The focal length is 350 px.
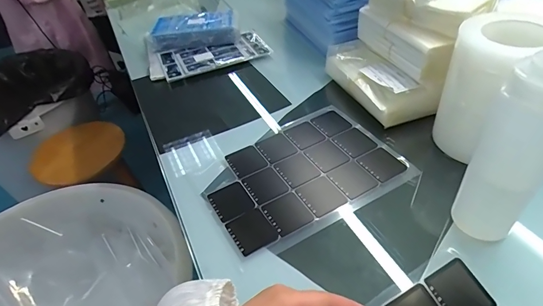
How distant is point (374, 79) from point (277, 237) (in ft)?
1.01

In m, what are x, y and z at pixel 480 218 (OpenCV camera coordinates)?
(0.232, 0.073, 0.387)

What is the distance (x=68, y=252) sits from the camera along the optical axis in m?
0.78

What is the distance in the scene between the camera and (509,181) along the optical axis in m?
0.34

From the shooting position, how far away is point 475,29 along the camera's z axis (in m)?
0.43

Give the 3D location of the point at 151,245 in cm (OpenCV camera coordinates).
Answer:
(-26.5, 20.3, 77.1)

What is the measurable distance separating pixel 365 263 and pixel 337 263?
0.03 metres

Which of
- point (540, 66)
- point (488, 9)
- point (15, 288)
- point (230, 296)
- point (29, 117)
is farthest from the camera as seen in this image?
point (29, 117)

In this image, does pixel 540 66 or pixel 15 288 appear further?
pixel 15 288

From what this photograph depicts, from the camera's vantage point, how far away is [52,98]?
1087 millimetres

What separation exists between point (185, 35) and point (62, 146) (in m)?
0.66

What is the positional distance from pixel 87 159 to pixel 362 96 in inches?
40.32

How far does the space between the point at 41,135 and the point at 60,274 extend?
54.5 cm

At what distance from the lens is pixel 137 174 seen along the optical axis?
1534 mm

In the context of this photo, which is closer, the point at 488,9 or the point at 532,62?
the point at 532,62

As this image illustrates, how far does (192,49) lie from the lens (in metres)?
0.78

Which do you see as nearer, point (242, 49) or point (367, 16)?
point (367, 16)

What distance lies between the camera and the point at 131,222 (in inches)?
31.19

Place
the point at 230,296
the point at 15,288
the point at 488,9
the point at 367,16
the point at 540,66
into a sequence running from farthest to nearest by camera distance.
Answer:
the point at 15,288 > the point at 367,16 > the point at 488,9 > the point at 230,296 > the point at 540,66

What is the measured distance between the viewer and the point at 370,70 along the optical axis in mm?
585

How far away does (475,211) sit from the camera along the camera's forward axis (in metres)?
0.39

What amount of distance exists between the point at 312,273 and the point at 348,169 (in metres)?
0.16

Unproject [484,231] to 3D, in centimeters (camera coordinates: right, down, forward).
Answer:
(24.0, 8.9, 39.2)
